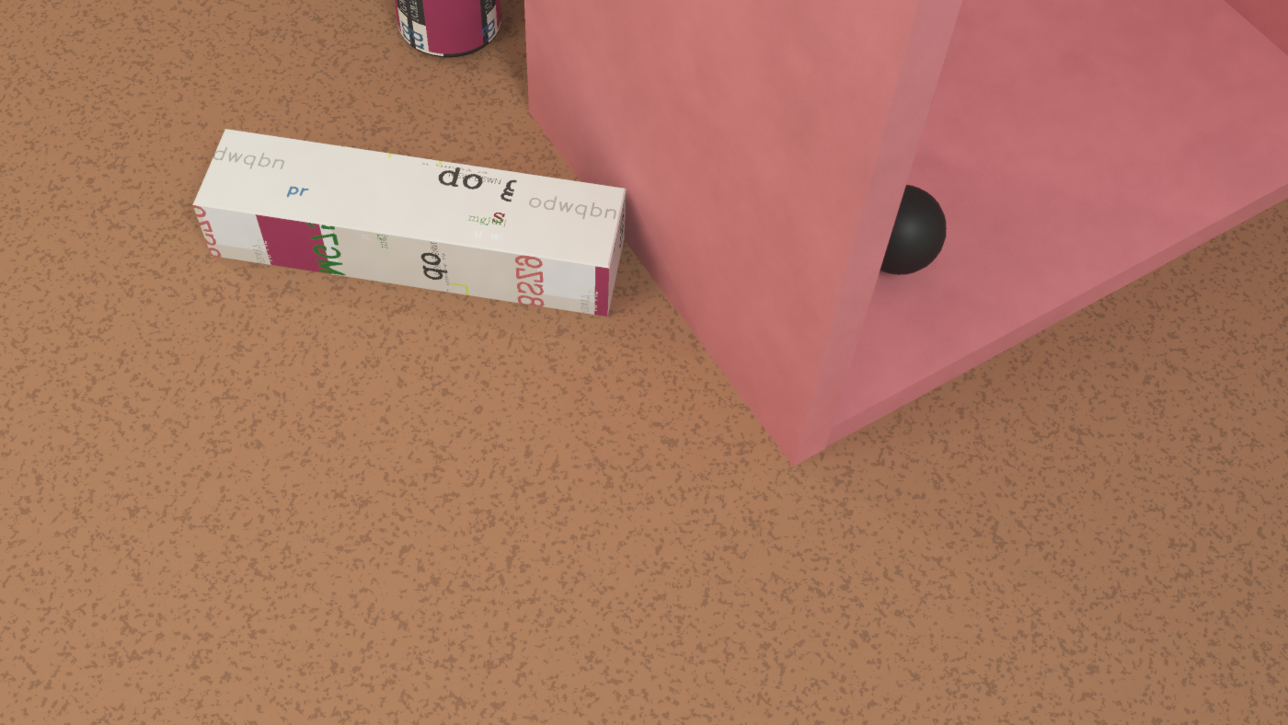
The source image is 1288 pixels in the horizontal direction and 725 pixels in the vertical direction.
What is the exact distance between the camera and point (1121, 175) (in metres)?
0.67

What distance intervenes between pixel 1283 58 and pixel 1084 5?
103mm

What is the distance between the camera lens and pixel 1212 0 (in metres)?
0.73

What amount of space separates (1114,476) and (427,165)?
0.33m

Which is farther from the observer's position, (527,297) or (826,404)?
(527,297)

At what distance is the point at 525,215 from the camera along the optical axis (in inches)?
24.06

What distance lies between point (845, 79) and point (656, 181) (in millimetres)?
176

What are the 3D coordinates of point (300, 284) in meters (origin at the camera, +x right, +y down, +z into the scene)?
(-0.156, -0.035, 0.633)

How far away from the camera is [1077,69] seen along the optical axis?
27.67 inches

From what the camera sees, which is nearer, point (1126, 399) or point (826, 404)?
point (826, 404)

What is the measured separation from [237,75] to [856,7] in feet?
1.32

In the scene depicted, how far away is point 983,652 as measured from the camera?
55.1 centimetres

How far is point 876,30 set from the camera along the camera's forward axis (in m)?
0.40

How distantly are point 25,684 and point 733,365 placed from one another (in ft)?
1.01

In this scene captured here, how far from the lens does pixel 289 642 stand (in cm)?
54.2

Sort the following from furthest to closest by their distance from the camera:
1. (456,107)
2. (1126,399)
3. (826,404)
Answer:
(456,107) → (1126,399) → (826,404)

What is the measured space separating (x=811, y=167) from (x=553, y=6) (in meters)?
0.19

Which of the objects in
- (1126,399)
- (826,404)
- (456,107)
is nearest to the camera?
(826,404)

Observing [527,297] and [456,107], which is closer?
[527,297]

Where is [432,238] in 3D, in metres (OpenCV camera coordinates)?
(-0.091, -0.053, 0.602)

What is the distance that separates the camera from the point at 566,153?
673mm

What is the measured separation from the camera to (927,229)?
1.966 feet

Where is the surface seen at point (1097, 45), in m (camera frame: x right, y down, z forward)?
(0.231, -0.162, 0.713)
